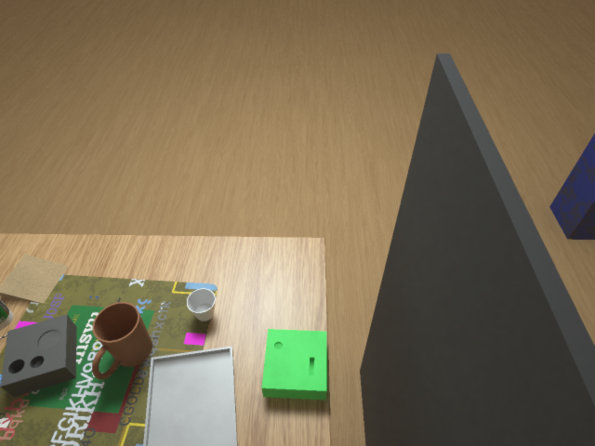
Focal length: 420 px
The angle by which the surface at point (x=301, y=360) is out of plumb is 90 deg.
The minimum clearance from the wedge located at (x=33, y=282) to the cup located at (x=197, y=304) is 29.9 centimetres.
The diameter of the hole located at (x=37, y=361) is 2.2 centimetres.
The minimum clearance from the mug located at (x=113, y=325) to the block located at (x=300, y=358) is 20.7 centimetres.
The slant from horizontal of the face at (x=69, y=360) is 88 deg.
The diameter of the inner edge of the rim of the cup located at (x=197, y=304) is 5.0 centimetres.
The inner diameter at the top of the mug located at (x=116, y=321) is 6.9 centimetres.
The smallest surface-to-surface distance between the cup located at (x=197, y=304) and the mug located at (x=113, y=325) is 7.8 centimetres.
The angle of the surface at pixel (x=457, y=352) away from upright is 0 deg.
